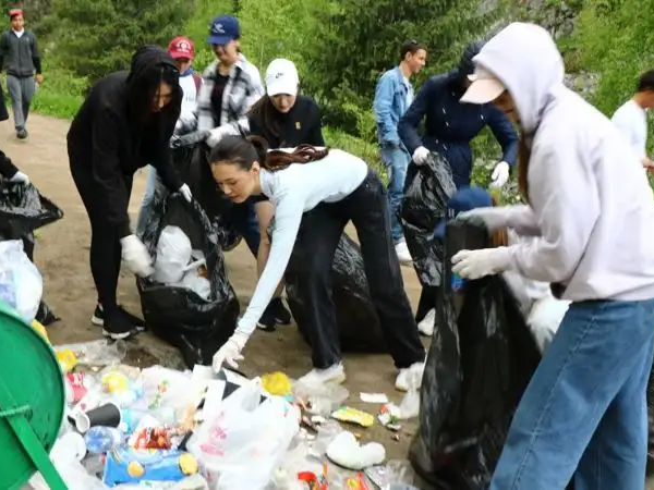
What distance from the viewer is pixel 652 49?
23.4 ft

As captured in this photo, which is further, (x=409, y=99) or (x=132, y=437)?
(x=409, y=99)

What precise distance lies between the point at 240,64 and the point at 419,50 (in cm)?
152

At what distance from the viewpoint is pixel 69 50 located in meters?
18.3

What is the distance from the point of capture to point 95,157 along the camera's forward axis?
313 cm

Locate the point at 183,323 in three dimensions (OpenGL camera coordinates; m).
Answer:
(-0.64, -0.35, -3.32)

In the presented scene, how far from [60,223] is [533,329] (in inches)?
156

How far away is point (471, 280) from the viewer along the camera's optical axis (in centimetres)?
241

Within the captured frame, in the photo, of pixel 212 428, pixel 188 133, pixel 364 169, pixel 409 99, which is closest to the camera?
pixel 212 428

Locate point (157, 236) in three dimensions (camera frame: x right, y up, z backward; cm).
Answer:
(-78, 4, -342)

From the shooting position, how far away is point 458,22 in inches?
412

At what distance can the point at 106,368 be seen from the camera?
3112 millimetres

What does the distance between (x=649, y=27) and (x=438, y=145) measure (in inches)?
161

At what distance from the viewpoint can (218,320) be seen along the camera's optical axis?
132 inches

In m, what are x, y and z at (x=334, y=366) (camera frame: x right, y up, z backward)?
(0.03, -0.54, -3.34)

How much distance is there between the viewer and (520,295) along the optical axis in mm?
2335

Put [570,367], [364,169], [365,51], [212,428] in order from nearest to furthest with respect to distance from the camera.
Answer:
[570,367]
[212,428]
[364,169]
[365,51]

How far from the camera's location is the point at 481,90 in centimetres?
188

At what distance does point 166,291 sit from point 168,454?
3.35ft

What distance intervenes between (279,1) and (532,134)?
14.4 metres

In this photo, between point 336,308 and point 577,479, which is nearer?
point 577,479

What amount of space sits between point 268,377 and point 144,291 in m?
0.70

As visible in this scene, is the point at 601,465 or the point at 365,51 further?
the point at 365,51
